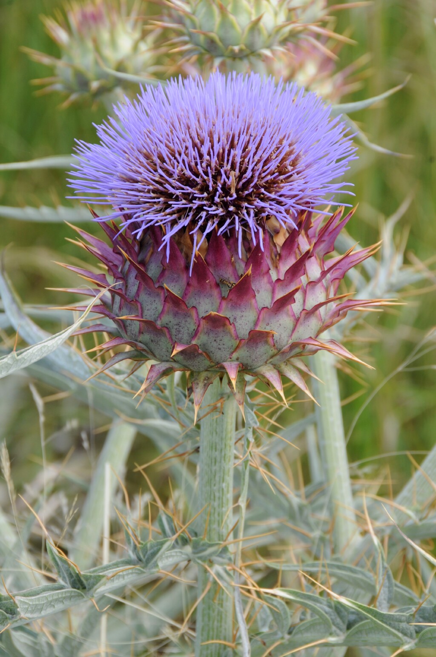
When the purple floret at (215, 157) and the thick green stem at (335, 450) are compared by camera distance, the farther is the thick green stem.
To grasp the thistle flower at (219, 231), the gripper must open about 3.3 inches.
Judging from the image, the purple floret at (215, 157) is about 2.9 inches long.
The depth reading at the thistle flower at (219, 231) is 9.7 inches.
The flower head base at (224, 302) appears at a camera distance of 9.8 inches.
